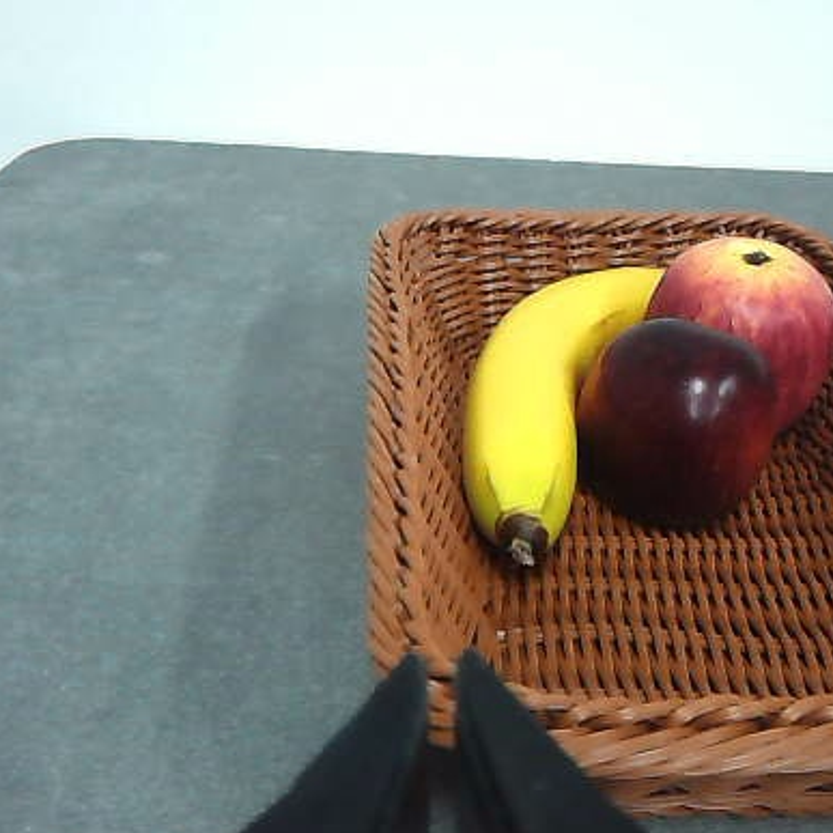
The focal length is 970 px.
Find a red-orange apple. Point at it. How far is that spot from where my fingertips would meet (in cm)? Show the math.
Where the fingertips would meet: pixel (450, 681), depth: about 12.3 cm
Red-orange apple: pixel (754, 289), depth: about 33.8 cm
Ahead = object depth - fingertip depth = 33.8 - 12.3 = 21.5 cm
Right of the fingertips: about 10.7 cm
Down from the fingertips: about -8.4 cm
Total distance = sqrt(ahead^2 + right^2 + down^2) = sqrt(21.5^2 + 10.7^2 + (-8.4)^2) = 25.4 cm
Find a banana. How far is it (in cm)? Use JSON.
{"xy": [539, 354], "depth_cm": 33.9}
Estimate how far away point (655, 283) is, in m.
0.398
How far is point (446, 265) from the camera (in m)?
0.419
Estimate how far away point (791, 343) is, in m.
0.335
